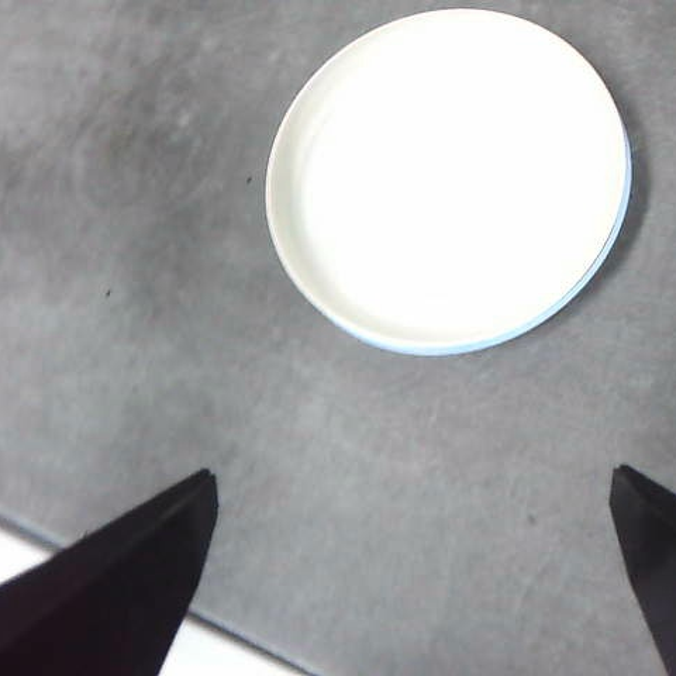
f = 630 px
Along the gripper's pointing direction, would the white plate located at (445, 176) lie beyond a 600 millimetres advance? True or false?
false
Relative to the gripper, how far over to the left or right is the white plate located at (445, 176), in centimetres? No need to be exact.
right 2 centimetres
